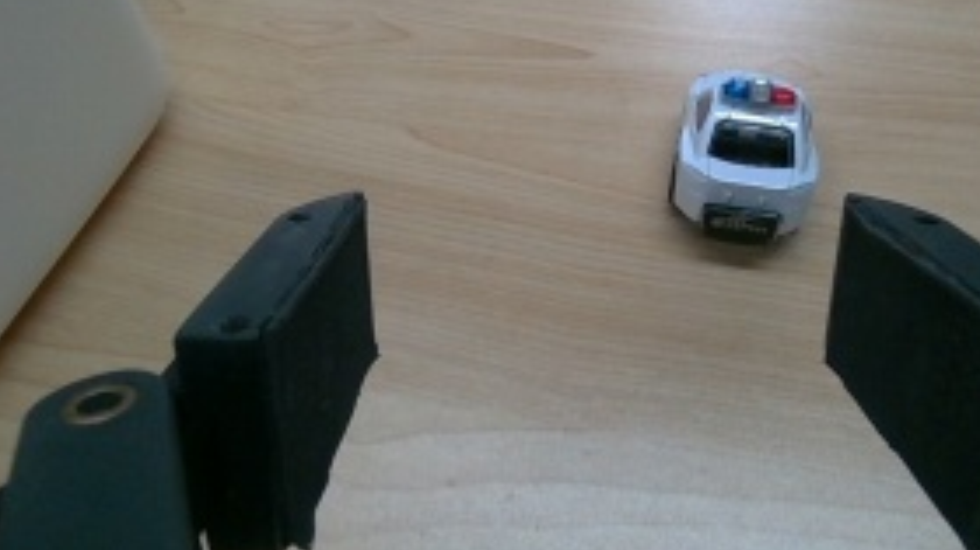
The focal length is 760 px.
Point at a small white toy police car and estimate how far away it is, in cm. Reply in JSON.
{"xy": [743, 176], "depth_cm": 21.1}
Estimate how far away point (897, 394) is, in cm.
8.6
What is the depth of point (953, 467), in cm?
7.6
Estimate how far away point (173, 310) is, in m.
0.222
